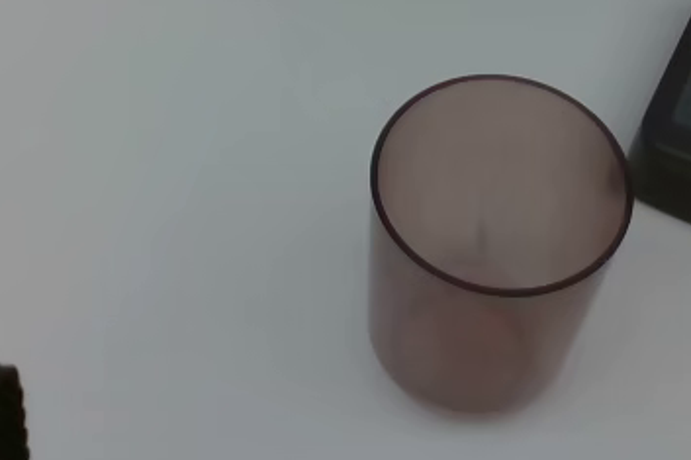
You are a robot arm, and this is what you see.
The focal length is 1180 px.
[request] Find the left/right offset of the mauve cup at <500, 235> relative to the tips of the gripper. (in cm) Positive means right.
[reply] 4.3
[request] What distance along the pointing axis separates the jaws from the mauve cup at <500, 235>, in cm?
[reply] 21.6
